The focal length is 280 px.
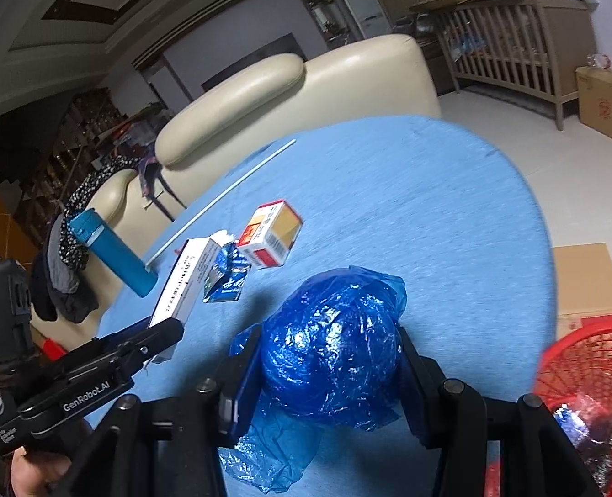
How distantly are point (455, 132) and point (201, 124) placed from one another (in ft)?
2.14

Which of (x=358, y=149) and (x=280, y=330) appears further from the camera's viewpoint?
(x=358, y=149)

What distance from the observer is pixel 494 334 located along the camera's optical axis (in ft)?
0.54

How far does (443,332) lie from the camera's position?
7.43 inches

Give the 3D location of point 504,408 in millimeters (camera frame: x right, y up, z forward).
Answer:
(58, -48, 58)

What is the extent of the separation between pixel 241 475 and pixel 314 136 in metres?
0.71

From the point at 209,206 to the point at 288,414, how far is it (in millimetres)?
654

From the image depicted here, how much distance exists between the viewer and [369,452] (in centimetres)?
15.0

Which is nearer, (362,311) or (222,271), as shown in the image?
(362,311)

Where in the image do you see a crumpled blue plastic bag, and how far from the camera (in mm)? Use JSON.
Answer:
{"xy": [332, 360], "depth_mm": 89}

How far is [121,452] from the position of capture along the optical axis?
0.142 ft

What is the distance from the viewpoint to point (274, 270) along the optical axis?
35.1 cm

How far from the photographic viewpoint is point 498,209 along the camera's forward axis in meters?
0.24

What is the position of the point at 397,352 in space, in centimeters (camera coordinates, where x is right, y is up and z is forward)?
(3.3, -3.8, 9.4)

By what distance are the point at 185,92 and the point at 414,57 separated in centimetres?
451.5

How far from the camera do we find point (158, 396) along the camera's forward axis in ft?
0.94

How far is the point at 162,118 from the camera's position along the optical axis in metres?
3.56

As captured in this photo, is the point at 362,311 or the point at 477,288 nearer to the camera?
the point at 362,311
